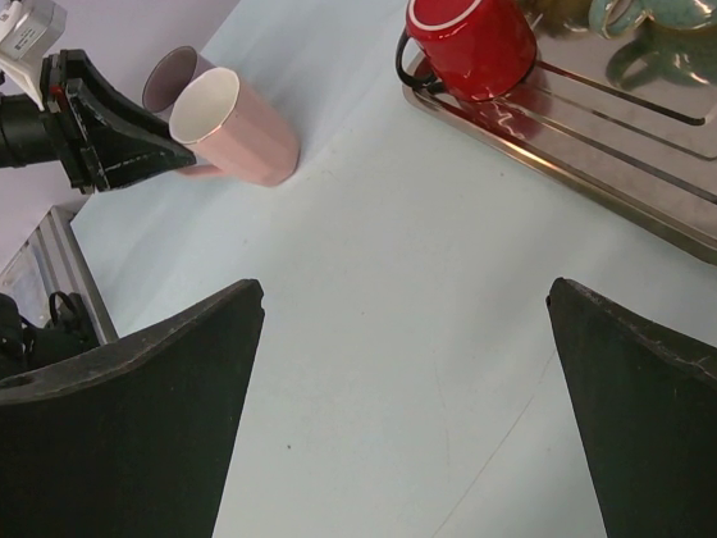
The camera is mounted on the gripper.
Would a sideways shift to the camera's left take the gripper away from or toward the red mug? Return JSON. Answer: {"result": "away from"}
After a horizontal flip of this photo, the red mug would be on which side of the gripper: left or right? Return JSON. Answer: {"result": "left"}
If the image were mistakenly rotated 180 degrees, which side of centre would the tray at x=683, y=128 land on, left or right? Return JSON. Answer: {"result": "left"}
